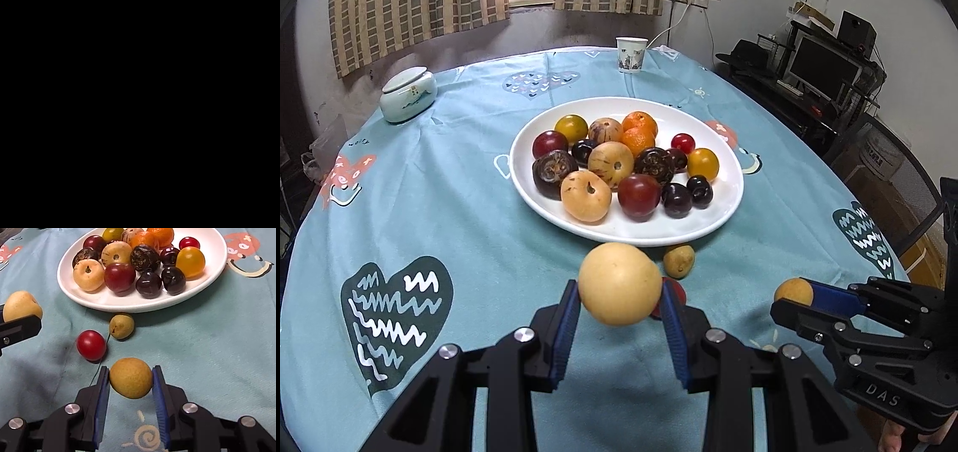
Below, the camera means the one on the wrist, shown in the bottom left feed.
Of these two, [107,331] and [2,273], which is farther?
[2,273]

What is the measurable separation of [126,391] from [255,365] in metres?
0.133

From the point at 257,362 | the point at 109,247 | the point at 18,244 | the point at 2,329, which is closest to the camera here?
the point at 2,329

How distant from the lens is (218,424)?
0.232 ft

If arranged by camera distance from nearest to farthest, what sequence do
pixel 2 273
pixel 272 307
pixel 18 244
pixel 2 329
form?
1. pixel 2 329
2. pixel 272 307
3. pixel 2 273
4. pixel 18 244

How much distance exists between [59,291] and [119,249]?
121 mm

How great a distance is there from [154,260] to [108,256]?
6.7cm

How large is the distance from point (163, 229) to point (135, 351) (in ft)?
0.644

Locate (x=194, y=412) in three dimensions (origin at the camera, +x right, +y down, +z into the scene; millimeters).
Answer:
(23, 31, 75)

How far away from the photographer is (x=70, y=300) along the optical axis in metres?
0.268

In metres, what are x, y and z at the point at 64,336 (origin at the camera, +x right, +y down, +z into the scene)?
(-0.092, -0.004, 0.232)

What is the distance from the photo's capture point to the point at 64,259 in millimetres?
281

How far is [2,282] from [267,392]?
51.7 cm

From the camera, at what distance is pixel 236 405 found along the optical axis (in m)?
0.150

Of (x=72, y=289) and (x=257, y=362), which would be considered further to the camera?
(x=72, y=289)

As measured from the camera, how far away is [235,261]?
248 mm

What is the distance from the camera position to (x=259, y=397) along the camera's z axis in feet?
0.478

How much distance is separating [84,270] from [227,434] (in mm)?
244

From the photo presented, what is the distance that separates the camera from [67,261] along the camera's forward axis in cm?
28.4

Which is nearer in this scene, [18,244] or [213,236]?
[213,236]

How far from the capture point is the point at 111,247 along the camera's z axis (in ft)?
0.805

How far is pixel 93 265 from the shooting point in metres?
0.243

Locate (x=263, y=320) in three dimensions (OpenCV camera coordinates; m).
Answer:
(0.144, -0.019, 0.188)
